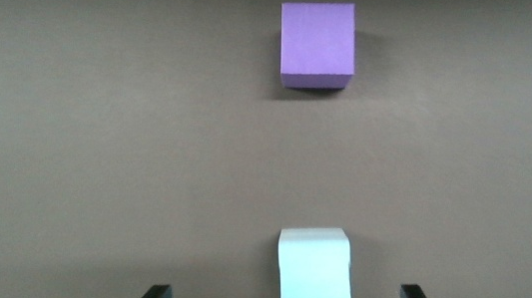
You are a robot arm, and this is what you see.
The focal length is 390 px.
Q1. Tell me how far into the scene the blue block @ [314, 273] sits, measured from the camera.
A1. 32.1 cm.

Q2. What gripper opening do I need for the purple block @ [317, 46]?
A2. 6.2 cm.

Q3. How far back from the lens is the purple block @ [317, 46]?
A3. 32.5 cm.

